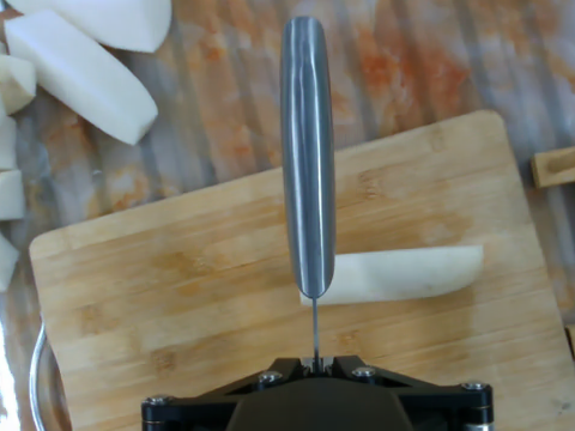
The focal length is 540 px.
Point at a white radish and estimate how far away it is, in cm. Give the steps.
Position in the image: (395, 274)
Edges: (398, 249), (402, 299)
Apparent size = √((402 - 398)² + (299 - 249)²) = 50 px
True size ≈ 3.2 cm
Depth = focal length · true size / apparent size = 540 · 3.2 / 50 = 34.6 cm
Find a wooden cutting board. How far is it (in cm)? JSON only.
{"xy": [174, 298], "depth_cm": 37.2}
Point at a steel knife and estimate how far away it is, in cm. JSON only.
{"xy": [307, 156], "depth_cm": 16.0}
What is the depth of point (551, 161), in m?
0.34
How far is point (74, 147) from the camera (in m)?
0.40
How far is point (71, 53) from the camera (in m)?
0.38
